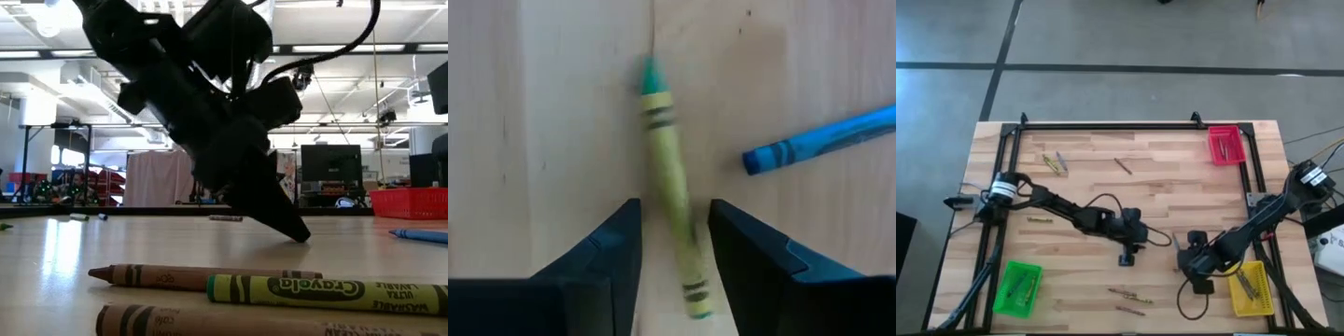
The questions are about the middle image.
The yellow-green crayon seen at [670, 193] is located 1 cm from the end effector's fingertips.
